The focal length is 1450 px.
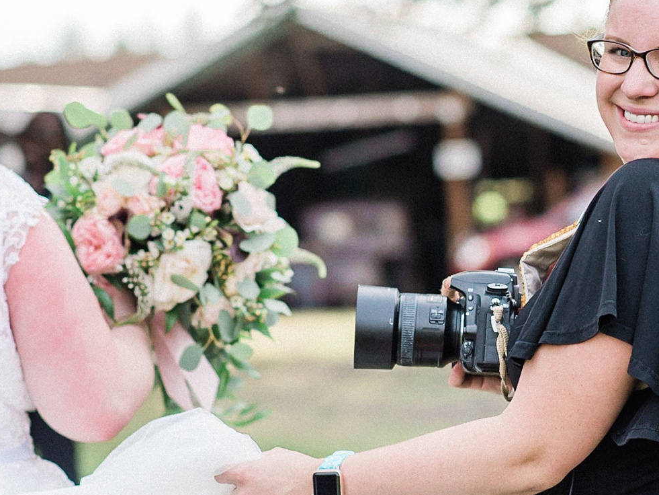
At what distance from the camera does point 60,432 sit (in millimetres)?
2790

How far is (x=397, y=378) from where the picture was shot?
51.3ft

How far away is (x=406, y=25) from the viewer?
23.5 m

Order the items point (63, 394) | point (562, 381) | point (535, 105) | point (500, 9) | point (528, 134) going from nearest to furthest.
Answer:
point (562, 381), point (63, 394), point (500, 9), point (535, 105), point (528, 134)

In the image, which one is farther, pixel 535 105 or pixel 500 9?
pixel 535 105

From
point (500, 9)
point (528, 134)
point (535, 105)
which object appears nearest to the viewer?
point (500, 9)

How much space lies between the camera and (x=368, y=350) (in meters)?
2.26

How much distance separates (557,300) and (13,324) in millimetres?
1010

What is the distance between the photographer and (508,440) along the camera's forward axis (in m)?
1.90

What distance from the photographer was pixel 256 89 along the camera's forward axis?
79.9 ft

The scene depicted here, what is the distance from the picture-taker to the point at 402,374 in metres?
16.0

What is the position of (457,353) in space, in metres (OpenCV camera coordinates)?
(0.20, 0.16, 2.21)

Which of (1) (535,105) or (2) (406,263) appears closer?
(1) (535,105)

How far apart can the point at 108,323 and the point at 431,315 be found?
29.1 inches

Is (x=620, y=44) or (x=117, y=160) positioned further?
(x=117, y=160)

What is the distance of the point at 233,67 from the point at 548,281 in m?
21.3

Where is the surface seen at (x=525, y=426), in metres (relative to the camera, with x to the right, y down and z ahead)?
(0.26, 0.24, 1.90)

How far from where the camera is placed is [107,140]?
9.68 feet

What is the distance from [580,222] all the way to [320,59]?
22.2 meters

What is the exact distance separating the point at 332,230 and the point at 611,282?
24666 mm

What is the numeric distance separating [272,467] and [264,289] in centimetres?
83

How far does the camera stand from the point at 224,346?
294 cm

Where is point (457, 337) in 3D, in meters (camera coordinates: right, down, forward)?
(0.19, 0.14, 2.20)
